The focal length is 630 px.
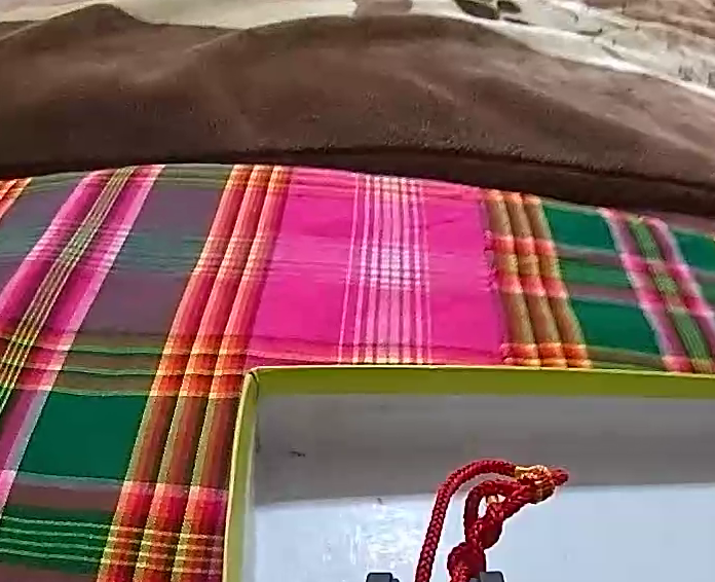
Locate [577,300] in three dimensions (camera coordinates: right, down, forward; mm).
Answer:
(94, 2, 262)

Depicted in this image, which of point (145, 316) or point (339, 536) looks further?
point (145, 316)

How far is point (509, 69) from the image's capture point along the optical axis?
0.696m

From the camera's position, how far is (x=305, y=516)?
0.551ft

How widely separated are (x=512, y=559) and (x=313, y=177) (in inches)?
8.47

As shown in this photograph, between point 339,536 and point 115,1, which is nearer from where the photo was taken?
point 339,536

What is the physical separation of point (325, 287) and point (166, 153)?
37.5 cm

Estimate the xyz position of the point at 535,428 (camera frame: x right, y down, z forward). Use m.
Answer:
(0.054, 0.041, 0.183)

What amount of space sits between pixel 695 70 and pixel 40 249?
1.041 metres

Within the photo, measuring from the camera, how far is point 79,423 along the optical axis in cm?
18.9

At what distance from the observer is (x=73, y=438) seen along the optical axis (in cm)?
18.4

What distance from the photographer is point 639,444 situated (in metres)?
0.188

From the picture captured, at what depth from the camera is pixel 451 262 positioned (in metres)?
0.273

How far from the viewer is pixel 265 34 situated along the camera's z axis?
641 mm

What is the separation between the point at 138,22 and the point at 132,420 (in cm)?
61.2

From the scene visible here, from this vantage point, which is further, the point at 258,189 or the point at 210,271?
the point at 258,189

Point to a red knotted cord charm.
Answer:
(466,531)

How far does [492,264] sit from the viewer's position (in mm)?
274
